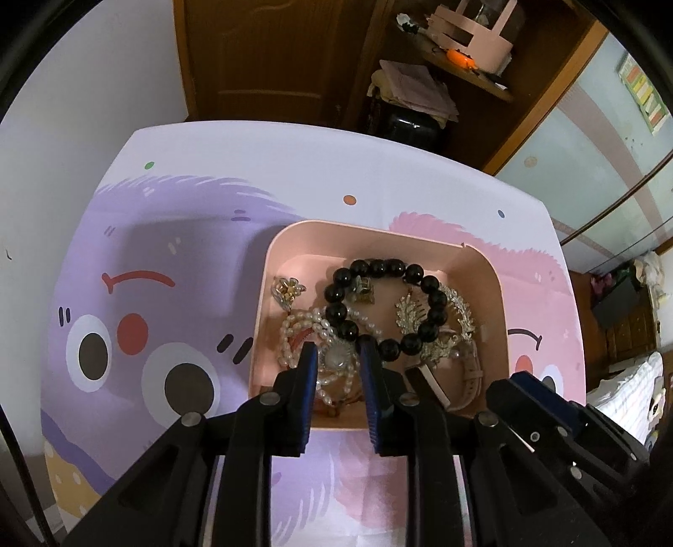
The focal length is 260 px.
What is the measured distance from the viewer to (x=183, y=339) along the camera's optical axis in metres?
0.16

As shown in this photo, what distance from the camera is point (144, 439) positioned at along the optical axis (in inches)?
5.06

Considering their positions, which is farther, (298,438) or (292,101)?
(292,101)

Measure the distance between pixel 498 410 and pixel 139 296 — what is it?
0.834ft

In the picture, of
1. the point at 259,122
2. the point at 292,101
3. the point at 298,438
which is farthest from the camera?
the point at 292,101

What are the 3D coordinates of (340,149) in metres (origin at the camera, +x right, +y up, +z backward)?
(0.006, 0.151, -0.259)

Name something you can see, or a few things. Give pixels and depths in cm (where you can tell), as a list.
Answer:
- smooth printed tabletop (177,261): 18.3 cm
- smooth matt pink plastic tray (490,303): 17.9 cm
- bracelet (385,309)

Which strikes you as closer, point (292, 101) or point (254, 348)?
point (254, 348)

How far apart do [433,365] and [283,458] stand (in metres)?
0.12

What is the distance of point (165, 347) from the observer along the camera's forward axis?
15.8 cm

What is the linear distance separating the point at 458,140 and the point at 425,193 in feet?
2.42

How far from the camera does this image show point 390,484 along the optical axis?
15.2 centimetres

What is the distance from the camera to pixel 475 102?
0.61 m

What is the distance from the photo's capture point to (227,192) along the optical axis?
21.4cm

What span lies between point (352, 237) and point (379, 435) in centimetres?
13.6

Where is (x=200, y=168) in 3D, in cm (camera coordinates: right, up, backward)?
(-13.7, 12.0, -21.9)

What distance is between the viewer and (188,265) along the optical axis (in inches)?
7.24

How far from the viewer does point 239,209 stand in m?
0.21
